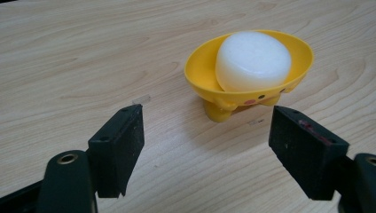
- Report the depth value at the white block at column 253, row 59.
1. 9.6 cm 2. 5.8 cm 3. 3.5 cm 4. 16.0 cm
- 4.
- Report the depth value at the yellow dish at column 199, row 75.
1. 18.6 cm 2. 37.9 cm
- 1.
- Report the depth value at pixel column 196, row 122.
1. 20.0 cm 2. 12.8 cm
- 1.
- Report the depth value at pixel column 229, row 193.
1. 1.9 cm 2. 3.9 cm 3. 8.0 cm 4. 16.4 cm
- 4.
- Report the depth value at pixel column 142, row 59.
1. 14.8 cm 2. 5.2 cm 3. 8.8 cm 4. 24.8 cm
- 4.
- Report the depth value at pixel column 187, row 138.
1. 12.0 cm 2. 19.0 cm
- 2.
